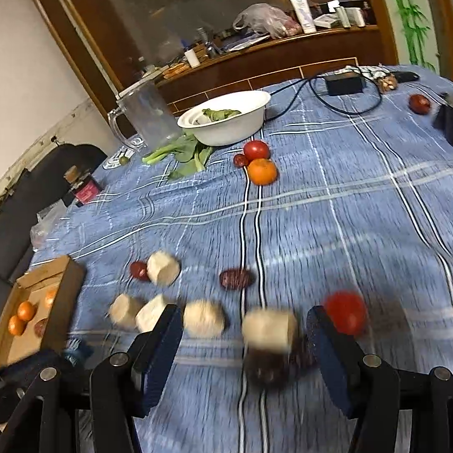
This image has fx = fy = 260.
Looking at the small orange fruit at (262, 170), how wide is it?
~33 millimeters
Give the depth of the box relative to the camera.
~270 millimeters
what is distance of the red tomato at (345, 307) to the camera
~138 millimeters
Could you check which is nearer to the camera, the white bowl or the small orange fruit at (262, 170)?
the small orange fruit
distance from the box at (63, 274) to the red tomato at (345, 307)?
~320 millimeters
